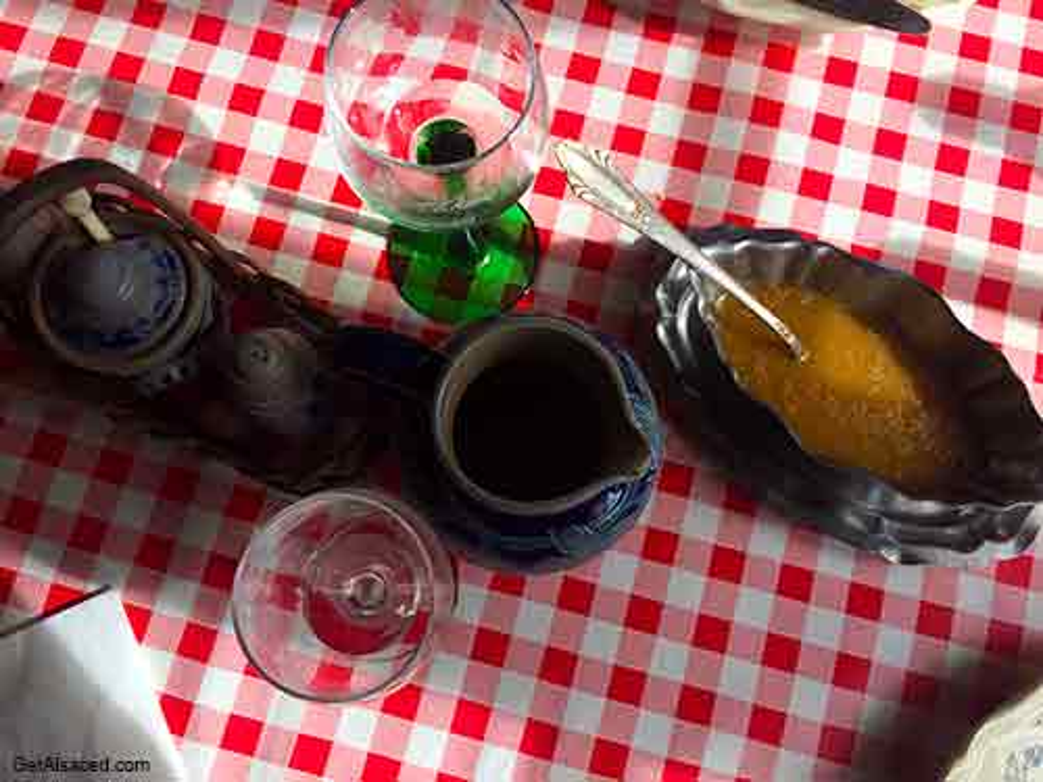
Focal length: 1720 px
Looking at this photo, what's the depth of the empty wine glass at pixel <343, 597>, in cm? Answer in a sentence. The camera sees the empty wine glass at pixel <343, 597> at a depth of 65.9 cm.
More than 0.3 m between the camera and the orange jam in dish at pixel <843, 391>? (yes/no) Yes.
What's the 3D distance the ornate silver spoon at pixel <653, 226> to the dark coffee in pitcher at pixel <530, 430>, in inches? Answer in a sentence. From the ornate silver spoon at pixel <653, 226> to the dark coffee in pitcher at pixel <530, 430> it is 3.6 in.
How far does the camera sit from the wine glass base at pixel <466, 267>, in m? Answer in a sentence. Relative to the camera, the wine glass base at pixel <466, 267> sits at a depth of 0.702 m.
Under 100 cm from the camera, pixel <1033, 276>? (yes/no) Yes.
